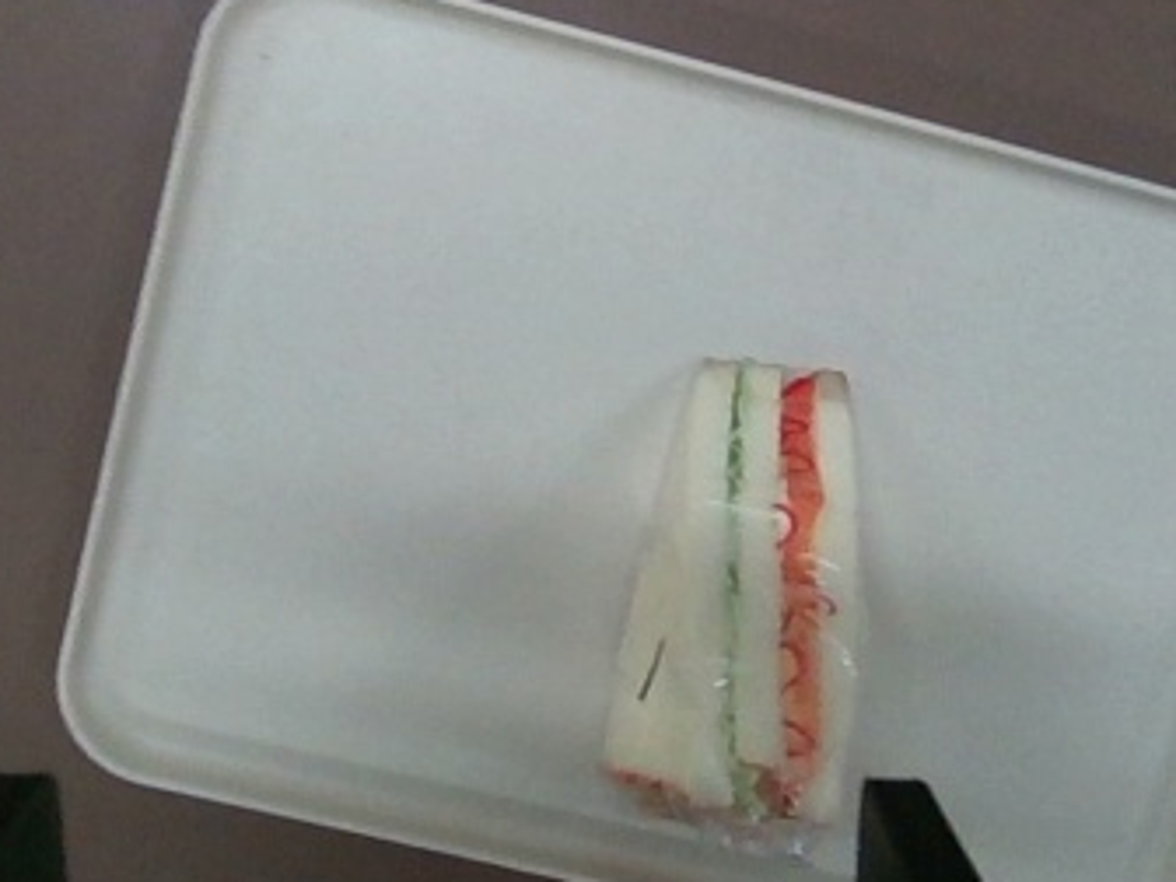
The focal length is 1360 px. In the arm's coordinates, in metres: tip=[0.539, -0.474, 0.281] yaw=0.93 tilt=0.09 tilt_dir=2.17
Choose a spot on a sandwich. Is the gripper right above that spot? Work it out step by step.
Sandwich: at (750, 607)
Going straight down, the gripper lands at: (505, 461)
Error right in the picture ≈ 0.068 m
Error up in the picture ≈ -0.032 m
Picture right, in the arm's axes = (cos(yaw), sin(yaw)) = (cos(0.93), sin(0.93)) = (0.598, 0.802)
Picture up, in the arm's axes = (-sin(yaw), cos(yaw)) = (-0.802, 0.598)
Move = error right * picture right + error up * picture up = 0.068 * (0.598, 0.802) + (-0.032) * (-0.802, 0.598) = (0.066, 0.035) m
Target = tip + move = (0.539, -0.474) + (0.066, 0.035) = (0.605, -0.439) m
Distance to move = sqrt(0.066^2 + 0.035^2) = 0.075 m
Lined up (within 0.02 m)? 0.075 >= 0.02, so no
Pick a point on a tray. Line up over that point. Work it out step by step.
Tray: at (425, 344)
Going straight down, the gripper lands at: (505, 461)
Error right in the picture ≈ -0.024 m
Error up in the picture ≈ 0.038 m
Picture right, in the arm's axes = (cos(yaw), sin(yaw)) = (cos(0.93), sin(0.93)) = (0.598, 0.802)
Picture up, in the arm's axes = (-sin(yaw), cos(yaw)) = (-0.802, 0.598)
Move = error right * picture right + error up * picture up = -0.024 * (0.598, 0.802) + 0.038 * (-0.802, 0.598) = (-0.045, 0.003) m
Target = tip + move = (0.539, -0.474) + (-0.045, 0.003) = (0.494, -0.471) m
Distance to move = sqrt((-0.045)^2 + 0.003^2) = 0.045 m
Lined up before the move (within 0.02 m)? 0.045 >= 0.02, so no
